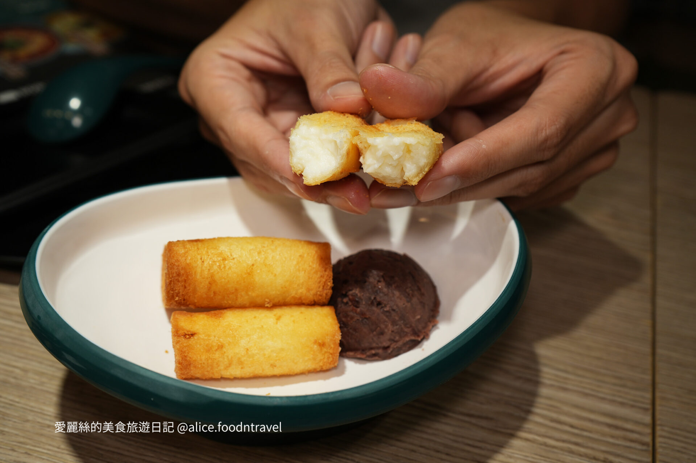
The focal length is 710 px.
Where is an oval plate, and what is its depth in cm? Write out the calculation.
Location: (134, 327)
Endpoints: (23, 299), (524, 295)
Size in the image = √((524 - 23)² + (299 - 295)²) = 501 px
Physical size ≈ 20.0 cm
Distance = focal length · physical size / size in the image = 710 · 20.0 / 501 = 28.3 cm
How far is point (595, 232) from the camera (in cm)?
39.4
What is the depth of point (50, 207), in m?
0.372
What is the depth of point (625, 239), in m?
0.389
